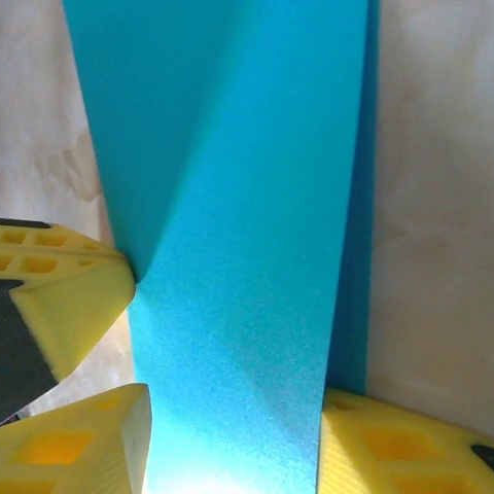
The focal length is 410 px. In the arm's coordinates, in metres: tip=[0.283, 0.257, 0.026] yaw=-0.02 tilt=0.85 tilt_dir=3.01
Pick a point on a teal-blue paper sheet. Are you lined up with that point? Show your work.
Teal-blue paper sheet: pixel (224, 103)
Going straight down, the gripper lands at: (267, 378)
Gap right in the image ≈ -0.014 m
Gap up in the image ≈ 0.066 m
Image right, in the arm's axes = (cos(yaw), sin(yaw)) = (cos(-0.02), sin(-0.02)) = (1.000, -0.020)
Image up, in the arm's axes = (-sin(yaw), cos(yaw)) = (0.020, 1.000)
Move = gap right × image right + gap up × image up = -0.014 × (1.000, -0.020) + 0.066 × (0.020, 1.000) = (-0.013, 0.066) m
Goal = tip + move = (0.283, 0.257) + (-0.013, 0.066) = (0.270, 0.323) m
Distance to move = √((-0.013)² + 0.066²) = 0.067 m
Lined up (within 0.02 m)? 0.067 ≥ 0.02, so no
